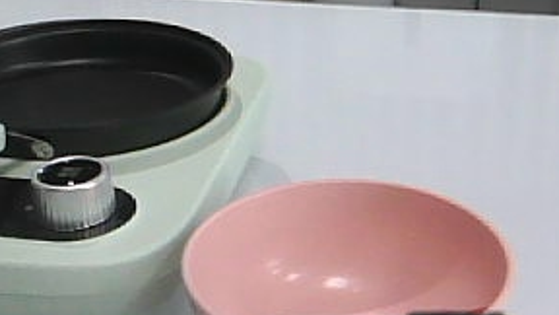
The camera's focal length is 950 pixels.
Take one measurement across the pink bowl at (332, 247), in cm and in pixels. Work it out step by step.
Actual span ~ 12.8 cm
Edges: (185, 282), (511, 269)
Apparent span = sqrt((511 - 185)**2 + (282 - 269)**2) = 326 px
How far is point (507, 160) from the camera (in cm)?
61.3
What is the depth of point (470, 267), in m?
0.413
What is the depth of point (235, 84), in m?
0.551
